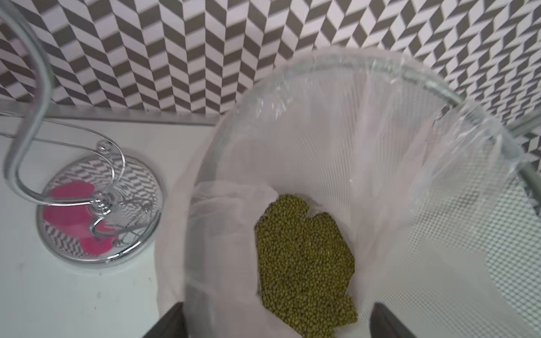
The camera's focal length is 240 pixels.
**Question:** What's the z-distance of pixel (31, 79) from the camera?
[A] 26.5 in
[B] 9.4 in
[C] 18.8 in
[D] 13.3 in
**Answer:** D

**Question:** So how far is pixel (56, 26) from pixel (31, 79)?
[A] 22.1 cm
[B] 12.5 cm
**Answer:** B

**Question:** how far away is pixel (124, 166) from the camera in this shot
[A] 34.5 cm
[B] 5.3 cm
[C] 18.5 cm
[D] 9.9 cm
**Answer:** A

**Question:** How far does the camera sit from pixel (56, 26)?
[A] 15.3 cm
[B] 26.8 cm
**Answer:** B

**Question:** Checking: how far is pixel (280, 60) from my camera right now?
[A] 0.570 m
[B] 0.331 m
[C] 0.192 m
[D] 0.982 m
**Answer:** B

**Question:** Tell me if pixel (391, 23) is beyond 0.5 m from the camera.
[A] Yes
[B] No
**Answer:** B

